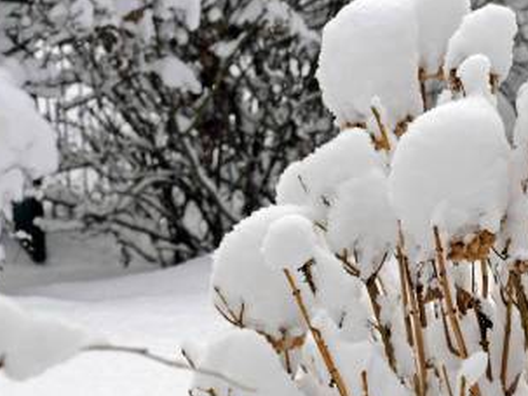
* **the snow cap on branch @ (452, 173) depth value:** 8.1 ft
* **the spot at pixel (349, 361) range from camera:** 8.7 ft
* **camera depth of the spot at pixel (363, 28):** 9.1 ft
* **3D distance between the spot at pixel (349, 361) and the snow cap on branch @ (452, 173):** 1.1 ft
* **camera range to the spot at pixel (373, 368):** 8.8 ft
